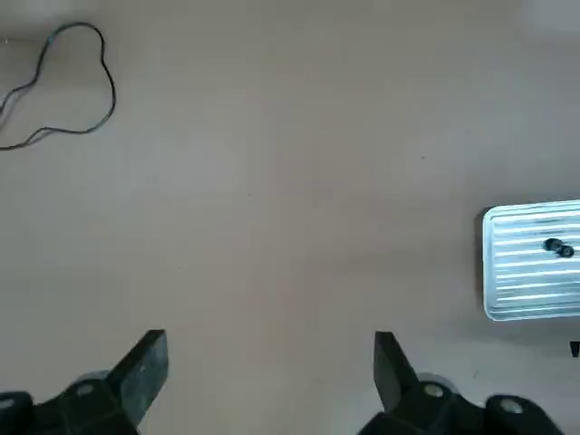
At what distance from the camera does the surface at (536, 89) appear, in inches? A rough figure will do. Just the number. Answer: 23
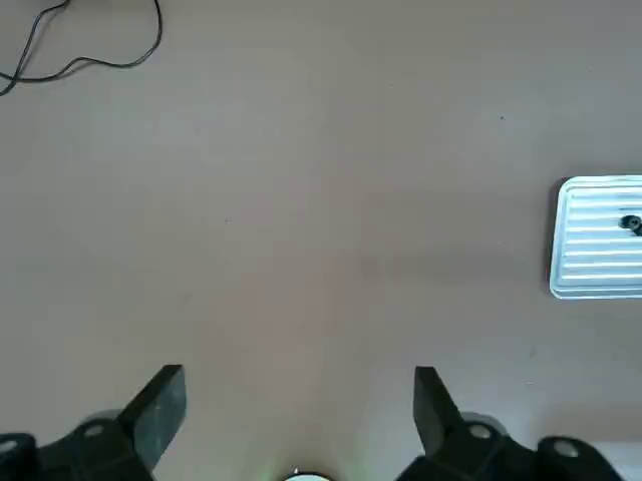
At what distance from the camera does the tray seen at (601, 252) appear, in inches? A rough figure will do. Just the number. Answer: 25
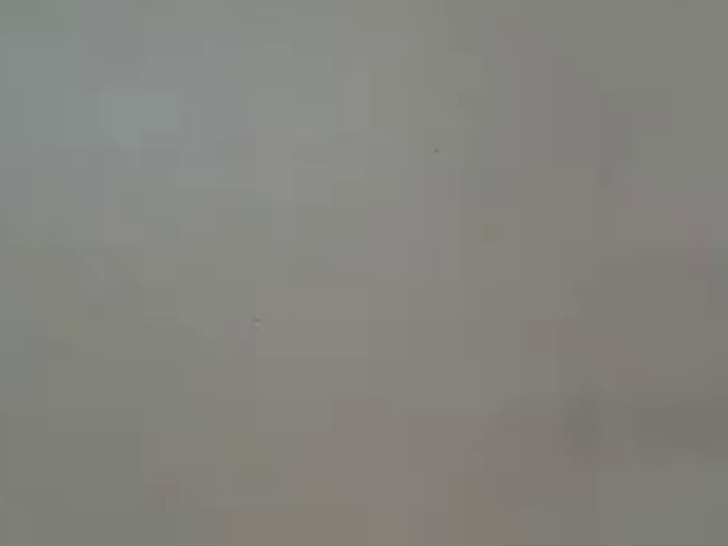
At what distance from the camera does the surface at (169, 213) appear, in inches? A rough figure will do. Just the number. Answer: 26
